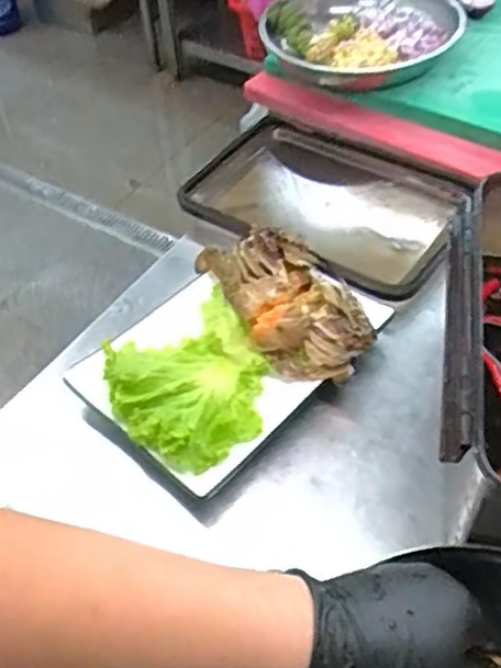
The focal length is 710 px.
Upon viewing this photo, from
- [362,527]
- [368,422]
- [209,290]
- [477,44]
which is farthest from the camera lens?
[477,44]

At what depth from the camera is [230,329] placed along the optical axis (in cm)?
63.9

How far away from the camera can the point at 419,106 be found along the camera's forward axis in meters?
0.823

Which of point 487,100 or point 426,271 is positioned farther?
point 487,100

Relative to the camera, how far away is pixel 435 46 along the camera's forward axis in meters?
0.872

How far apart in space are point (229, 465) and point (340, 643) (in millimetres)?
226

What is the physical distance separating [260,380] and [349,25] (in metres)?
0.529

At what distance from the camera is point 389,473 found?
0.574 m

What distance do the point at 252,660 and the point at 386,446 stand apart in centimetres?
28.5

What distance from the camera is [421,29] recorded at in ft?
2.911

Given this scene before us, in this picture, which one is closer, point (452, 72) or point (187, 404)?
point (187, 404)

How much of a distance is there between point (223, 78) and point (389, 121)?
1.714 m

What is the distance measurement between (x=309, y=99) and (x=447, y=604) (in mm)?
678

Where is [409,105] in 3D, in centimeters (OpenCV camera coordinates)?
(18.4, -26.5, 82.7)

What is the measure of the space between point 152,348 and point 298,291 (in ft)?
0.479

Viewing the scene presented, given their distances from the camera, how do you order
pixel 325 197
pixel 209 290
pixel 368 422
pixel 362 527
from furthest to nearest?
pixel 325 197 > pixel 209 290 > pixel 368 422 > pixel 362 527

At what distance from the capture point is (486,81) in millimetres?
836

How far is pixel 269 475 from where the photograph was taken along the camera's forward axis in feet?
1.894

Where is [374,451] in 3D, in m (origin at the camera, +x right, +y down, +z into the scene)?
(0.102, 0.097, 0.589)

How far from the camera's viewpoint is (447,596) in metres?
0.379

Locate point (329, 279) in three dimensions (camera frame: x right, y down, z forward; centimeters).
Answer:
(7.4, -5.2, 66.8)

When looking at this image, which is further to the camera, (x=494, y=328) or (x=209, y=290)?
(x=209, y=290)

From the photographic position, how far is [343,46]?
0.869 metres
